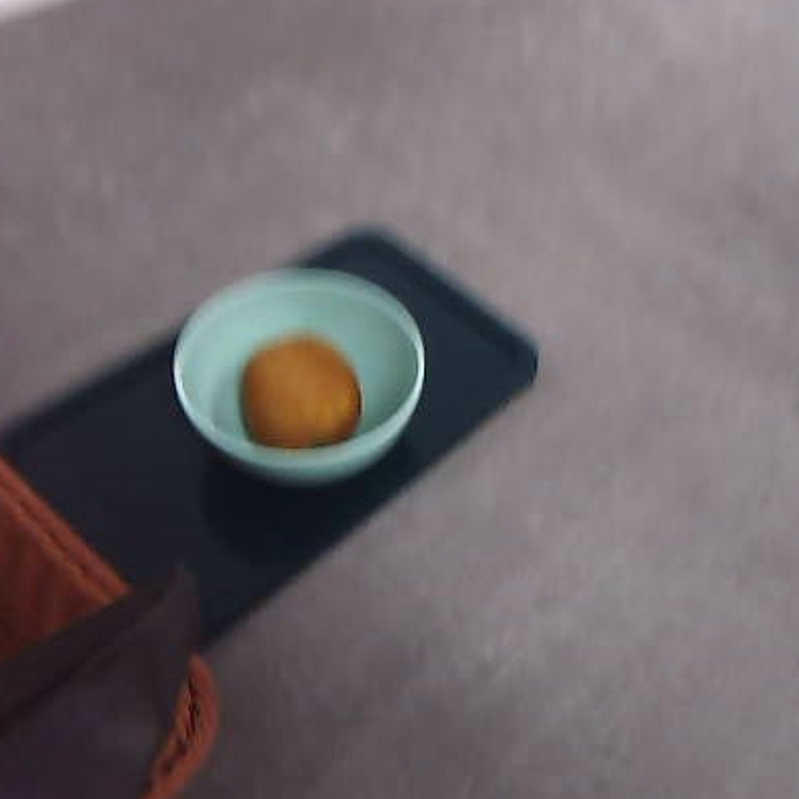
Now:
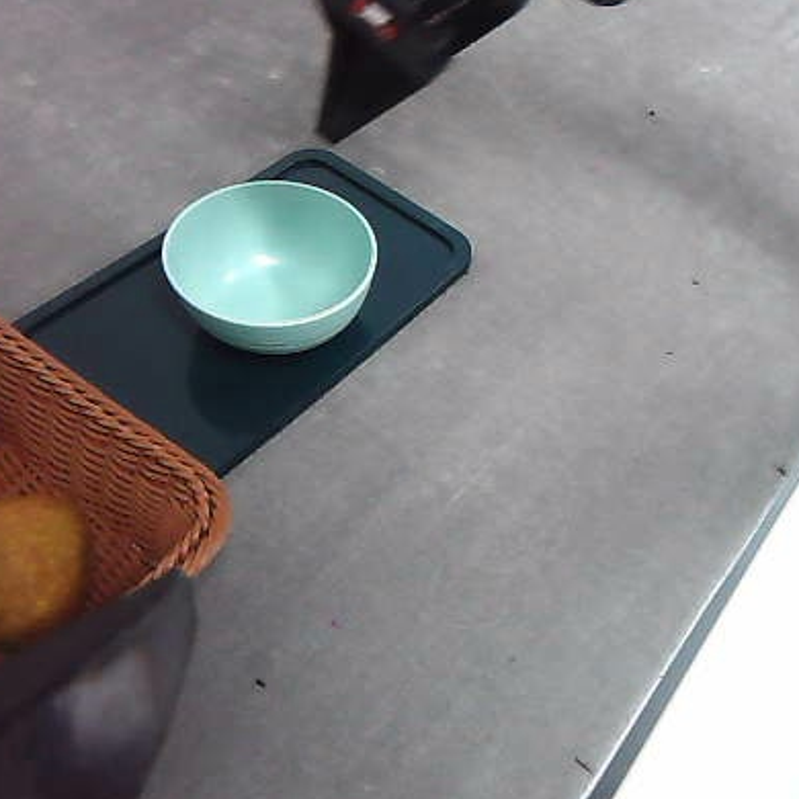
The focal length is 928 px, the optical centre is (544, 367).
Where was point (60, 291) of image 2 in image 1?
[67, 387]
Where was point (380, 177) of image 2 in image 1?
[443, 261]
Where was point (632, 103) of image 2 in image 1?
[729, 189]
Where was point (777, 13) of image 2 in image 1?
out of view
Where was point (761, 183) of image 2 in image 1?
out of view
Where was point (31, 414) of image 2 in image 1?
[2, 554]
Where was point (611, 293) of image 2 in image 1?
[697, 420]
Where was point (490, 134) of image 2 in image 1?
[568, 219]
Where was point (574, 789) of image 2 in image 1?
out of view
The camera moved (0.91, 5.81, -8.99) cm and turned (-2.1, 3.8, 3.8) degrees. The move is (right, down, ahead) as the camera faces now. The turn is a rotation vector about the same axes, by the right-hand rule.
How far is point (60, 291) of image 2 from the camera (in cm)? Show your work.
Same point in image 1: (67, 387)
Lens distortion: small
Corrected for the turn = (67, 387) rotated by (2.1, -3.8, -3.8) degrees = (-12, 388)
Parallax in y = 388 − 291 = 97 px
Pixels from centre = 388 − 367 = 21 px
Depth = (focal length × move down − pixels from centre × move ahead) ÷ parallax = (928 × 5.81 − 21 × (-8.99)) ÷ 97 = (5391.68 − (-188.79)) ÷ 97 = 5580.47 ÷ 97 = 57.5 cm
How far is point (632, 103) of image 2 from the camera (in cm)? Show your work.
Same point in image 1: (729, 189)
Lens distortion: small
Corrected for the turn = (729, 189) rotated by (2.1, -3.8, -3.8) degrees = (654, 146)
Parallax in y = 146 − 103 = 43 px
Pixels from centre = 146 − 367 = -221 px
Depth = (focal length × move down − pixels from centre × move ahead) ÷ parallax = (928 × 5.81 − (-221) × (-8.99)) ÷ 43 = (5391.68 − 1986.79) ÷ 43 = 3404.89 ÷ 43 = 79.2 cm
